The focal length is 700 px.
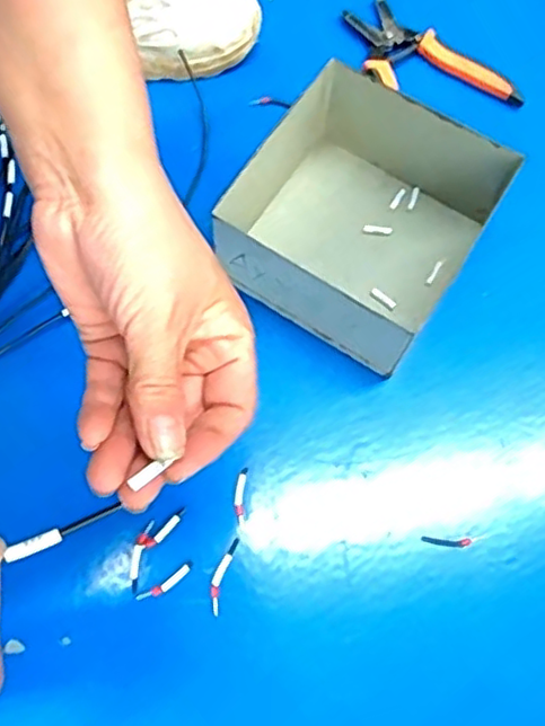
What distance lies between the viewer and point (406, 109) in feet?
1.635

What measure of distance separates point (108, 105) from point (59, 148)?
2.6cm

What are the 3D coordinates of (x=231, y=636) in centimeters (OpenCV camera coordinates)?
(-2.7, 17.5, 45.5)

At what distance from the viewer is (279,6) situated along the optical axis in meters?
0.614

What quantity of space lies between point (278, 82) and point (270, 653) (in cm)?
43.8

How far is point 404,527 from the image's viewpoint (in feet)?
1.577

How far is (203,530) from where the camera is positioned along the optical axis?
1.556ft

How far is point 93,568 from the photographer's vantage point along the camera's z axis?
46.3 cm

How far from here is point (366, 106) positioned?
519 millimetres

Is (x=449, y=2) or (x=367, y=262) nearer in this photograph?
(x=367, y=262)

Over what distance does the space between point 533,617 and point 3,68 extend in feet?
1.437

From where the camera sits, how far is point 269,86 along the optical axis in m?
0.582

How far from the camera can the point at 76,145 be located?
0.894ft

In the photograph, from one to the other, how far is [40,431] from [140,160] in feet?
0.915

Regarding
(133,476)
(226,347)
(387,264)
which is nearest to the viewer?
(133,476)

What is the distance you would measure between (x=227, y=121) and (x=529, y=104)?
0.825 ft

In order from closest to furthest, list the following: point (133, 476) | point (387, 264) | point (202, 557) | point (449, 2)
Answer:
point (133, 476), point (202, 557), point (387, 264), point (449, 2)

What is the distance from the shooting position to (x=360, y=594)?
0.471 m

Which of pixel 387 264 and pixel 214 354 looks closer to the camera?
pixel 214 354

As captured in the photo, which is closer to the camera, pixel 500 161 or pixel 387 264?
pixel 500 161

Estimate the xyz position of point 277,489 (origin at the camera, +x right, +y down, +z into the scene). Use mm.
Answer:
(3, 87, 485)

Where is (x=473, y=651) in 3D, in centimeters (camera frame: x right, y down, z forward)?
(12.8, 18.4, 46.1)

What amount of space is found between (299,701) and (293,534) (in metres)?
0.101
